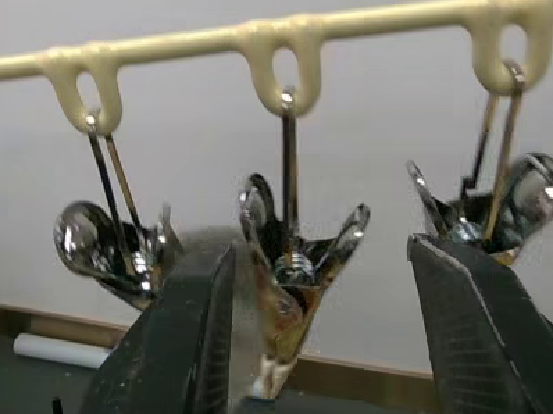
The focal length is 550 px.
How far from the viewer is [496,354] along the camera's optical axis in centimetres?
6.9

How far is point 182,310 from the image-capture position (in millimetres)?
75

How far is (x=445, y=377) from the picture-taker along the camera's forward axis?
3.36 inches

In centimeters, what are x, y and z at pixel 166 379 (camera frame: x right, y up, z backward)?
(-1.3, -2.1, -6.5)

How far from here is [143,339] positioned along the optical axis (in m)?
0.071

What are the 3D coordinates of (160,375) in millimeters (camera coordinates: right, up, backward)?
(-14, -20, -65)

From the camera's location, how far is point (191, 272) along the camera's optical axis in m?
0.083

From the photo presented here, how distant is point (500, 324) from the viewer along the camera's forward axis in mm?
70

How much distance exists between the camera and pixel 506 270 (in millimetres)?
80

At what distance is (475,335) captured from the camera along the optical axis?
0.075 m
